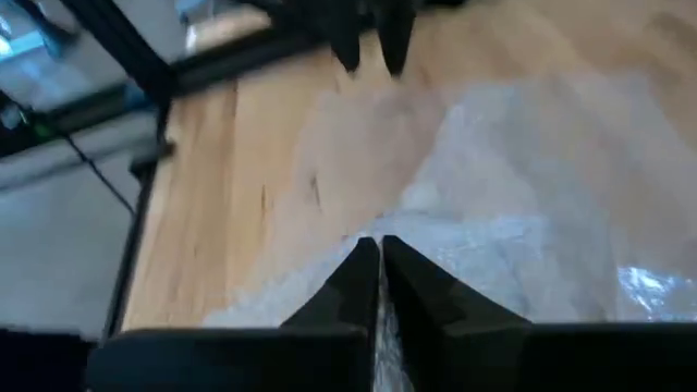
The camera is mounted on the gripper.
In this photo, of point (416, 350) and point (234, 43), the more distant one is point (234, 43).
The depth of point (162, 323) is 11.2in.
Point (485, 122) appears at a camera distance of 12.1in.
